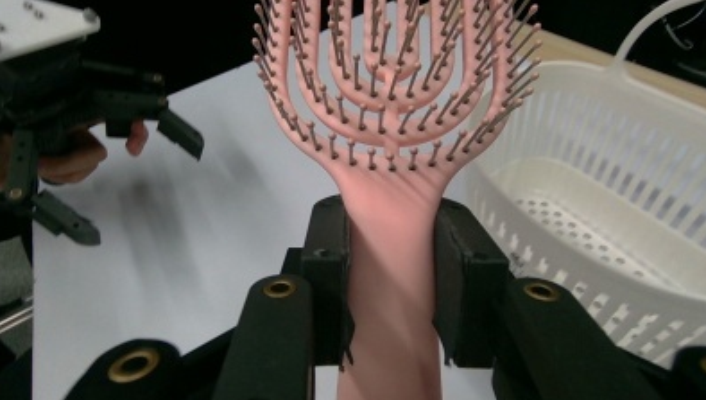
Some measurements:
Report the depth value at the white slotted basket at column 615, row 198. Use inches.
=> The depth is 9.6 in.
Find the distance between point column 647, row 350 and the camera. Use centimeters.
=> Somewhere near 16.4 cm.
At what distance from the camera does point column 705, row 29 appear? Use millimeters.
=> 1082 mm.
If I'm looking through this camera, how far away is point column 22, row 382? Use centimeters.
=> Its depth is about 32.8 cm.
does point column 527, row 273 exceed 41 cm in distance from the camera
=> No.
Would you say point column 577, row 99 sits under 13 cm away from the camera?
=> No.
